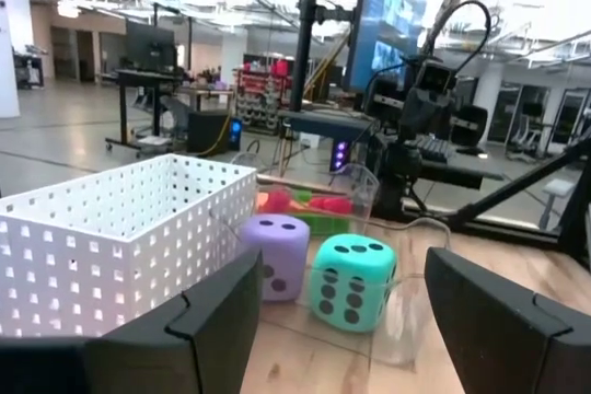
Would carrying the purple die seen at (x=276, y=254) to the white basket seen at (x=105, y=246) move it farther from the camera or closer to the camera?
closer
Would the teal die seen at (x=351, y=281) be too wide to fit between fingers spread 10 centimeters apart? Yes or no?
no
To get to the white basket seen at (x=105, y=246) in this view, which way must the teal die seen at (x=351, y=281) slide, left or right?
left
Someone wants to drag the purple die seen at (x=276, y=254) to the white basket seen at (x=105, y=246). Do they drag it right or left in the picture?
left
